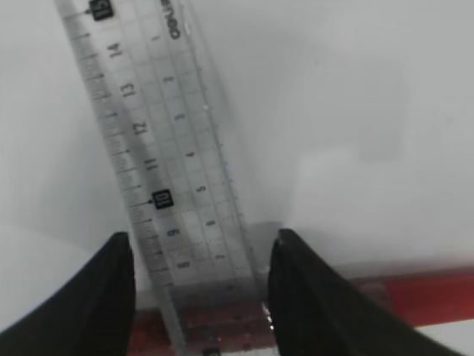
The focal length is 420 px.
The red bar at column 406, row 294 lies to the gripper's right.
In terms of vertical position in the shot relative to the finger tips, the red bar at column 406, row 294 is further down.
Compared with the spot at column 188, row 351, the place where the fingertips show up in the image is higher.
